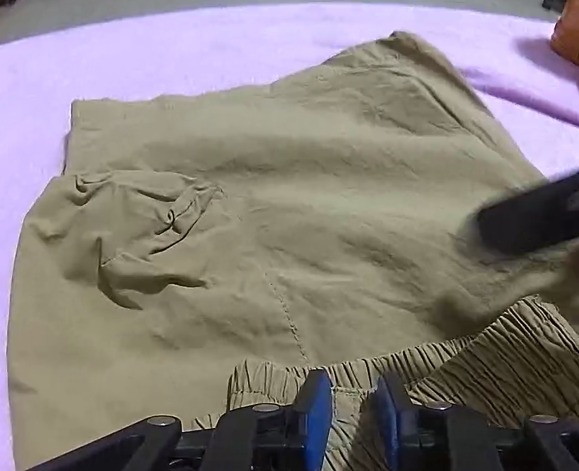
viewer distance to the surface at column 157, row 255 (cm) = 18.9
depth of the surface at column 301, row 460 (cm) = 10.0
depth at the surface at column 222, row 436 (cm) = 9.1
the surface at column 264, row 118 camera range (cm) = 25.6
depth to the surface at column 523, row 364 (cm) = 14.6
Distance (the surface at column 157, row 255, the surface at column 264, row 118) (cm) = 10.5
nearer item, the surface at column 4, row 59 vs the surface at column 366, row 167 = surface at column 366, row 167
spatial distance the surface at column 366, row 167 to the surface at column 4, row 59 (cm) = 35.6
